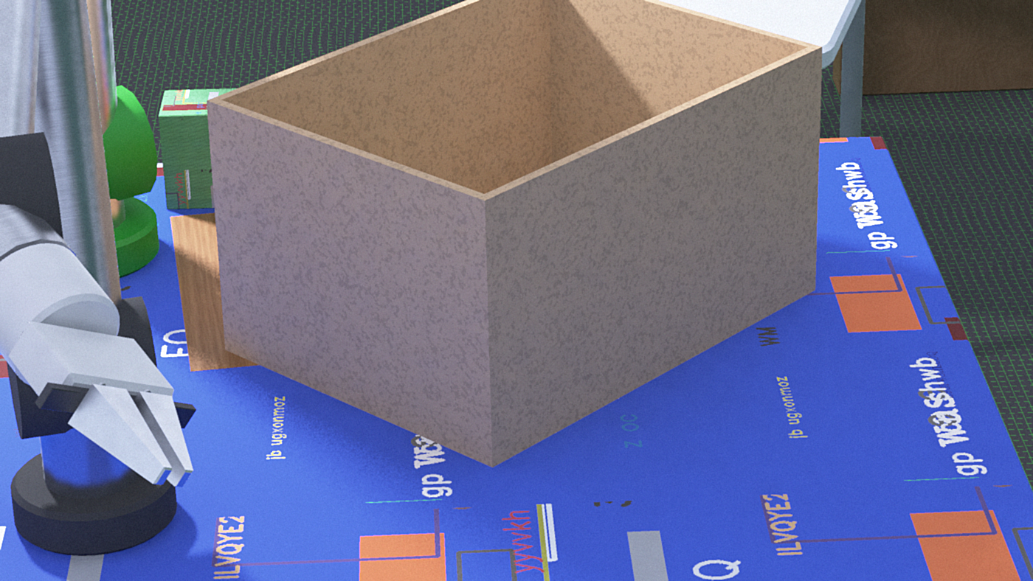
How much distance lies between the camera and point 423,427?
2.127m

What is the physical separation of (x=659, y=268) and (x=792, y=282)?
0.189m

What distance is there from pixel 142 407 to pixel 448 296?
0.544 m

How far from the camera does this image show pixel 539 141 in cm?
248.4

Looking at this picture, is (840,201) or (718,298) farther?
(840,201)

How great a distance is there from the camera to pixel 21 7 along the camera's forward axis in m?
1.709

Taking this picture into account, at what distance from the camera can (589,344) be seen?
213.3 cm

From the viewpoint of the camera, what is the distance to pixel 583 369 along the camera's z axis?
2136 mm

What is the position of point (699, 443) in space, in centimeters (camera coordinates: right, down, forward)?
(13.9, 11.7, 211.4)

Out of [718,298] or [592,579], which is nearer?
[592,579]

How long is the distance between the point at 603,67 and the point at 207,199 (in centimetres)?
38.8

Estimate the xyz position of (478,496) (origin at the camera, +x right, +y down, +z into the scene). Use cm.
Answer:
(-2.8, 15.2, 204.8)

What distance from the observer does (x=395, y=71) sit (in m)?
2.315

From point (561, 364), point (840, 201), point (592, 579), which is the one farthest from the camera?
point (840, 201)

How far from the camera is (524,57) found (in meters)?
2.435

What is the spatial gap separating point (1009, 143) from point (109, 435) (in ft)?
9.347

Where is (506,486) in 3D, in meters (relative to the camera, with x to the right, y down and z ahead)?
(-0.007, 0.146, 2.060)

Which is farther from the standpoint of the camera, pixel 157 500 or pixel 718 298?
pixel 718 298

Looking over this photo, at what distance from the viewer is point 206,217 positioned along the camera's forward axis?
2.511 m

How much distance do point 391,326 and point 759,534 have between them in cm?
33.1

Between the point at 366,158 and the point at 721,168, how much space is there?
0.995 feet

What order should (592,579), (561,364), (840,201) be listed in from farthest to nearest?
(840,201), (561,364), (592,579)

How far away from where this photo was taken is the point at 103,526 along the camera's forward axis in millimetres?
1971
